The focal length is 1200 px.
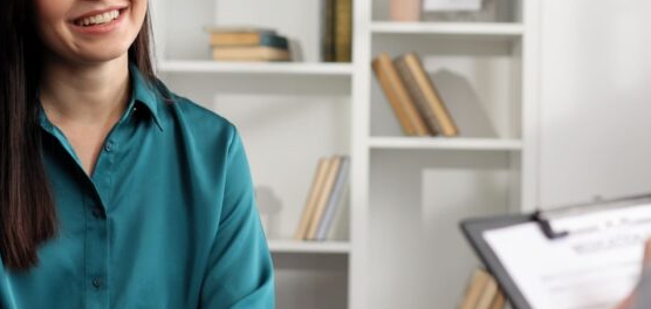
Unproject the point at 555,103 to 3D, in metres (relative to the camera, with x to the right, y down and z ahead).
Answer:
(0.68, -0.15, 3.52)

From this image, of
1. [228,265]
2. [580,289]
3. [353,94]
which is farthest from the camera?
[353,94]

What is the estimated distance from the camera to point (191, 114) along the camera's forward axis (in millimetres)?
1912

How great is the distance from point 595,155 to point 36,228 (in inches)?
85.0

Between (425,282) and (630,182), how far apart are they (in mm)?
698

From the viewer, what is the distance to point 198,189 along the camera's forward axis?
1.82 meters

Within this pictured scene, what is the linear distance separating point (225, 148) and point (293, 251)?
1674 mm

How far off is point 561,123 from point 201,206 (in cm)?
191

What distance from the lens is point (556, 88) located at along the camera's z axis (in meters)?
3.53

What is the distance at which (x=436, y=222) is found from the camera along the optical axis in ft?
12.1

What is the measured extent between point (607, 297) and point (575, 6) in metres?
2.81

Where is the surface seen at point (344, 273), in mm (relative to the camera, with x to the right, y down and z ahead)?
(61, 369, 3726)

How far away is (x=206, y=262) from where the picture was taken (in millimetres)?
1815

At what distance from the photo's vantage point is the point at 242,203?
1.86 meters

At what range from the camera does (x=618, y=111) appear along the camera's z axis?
353 cm

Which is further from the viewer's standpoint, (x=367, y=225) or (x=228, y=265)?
(x=367, y=225)

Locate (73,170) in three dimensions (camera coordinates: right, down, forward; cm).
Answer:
(-37, 2, 179)

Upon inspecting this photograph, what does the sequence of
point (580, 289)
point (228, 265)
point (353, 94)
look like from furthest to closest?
point (353, 94)
point (228, 265)
point (580, 289)

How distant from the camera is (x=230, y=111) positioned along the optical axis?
372 cm

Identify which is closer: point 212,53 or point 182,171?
point 182,171

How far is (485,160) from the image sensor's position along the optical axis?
3659mm

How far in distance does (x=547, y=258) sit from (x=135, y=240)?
104cm
